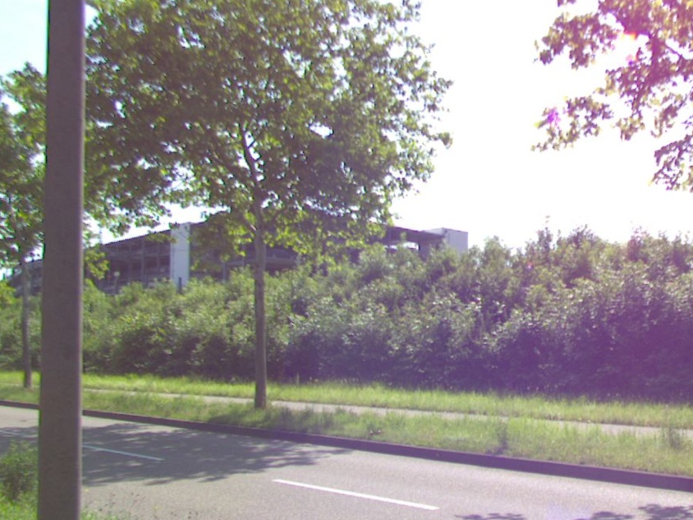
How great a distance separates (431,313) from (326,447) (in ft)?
66.1

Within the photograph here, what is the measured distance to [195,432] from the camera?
18195 millimetres

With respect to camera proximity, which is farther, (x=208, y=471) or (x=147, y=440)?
(x=147, y=440)

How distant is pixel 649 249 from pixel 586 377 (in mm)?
5837

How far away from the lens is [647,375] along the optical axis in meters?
23.6

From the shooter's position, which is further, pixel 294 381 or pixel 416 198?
pixel 294 381

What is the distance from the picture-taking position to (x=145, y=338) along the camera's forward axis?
5183 cm

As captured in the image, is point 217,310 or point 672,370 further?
point 217,310

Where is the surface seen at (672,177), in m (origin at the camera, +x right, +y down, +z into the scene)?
(4.87, -1.26, 11.81)

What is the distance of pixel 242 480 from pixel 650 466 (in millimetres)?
5258

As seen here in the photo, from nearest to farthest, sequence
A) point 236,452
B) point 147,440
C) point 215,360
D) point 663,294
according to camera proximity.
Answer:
1. point 236,452
2. point 147,440
3. point 663,294
4. point 215,360

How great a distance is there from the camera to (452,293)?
1423 inches

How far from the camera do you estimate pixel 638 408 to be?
778 inches

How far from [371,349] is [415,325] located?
3.42 metres

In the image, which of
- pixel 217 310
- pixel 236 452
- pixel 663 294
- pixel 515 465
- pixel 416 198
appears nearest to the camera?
pixel 515 465

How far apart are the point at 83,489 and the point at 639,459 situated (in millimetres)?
7008

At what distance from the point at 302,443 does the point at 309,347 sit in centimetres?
2024

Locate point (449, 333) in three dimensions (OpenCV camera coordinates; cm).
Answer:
(381, 261, 3021)

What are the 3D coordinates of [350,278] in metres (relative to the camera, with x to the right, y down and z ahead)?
(0.29, 1.06, 47.55)

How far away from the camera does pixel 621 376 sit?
2297cm

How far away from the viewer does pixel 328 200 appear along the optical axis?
18788 mm

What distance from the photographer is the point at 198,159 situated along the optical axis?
23.5 m

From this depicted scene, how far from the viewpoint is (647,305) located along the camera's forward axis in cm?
2400
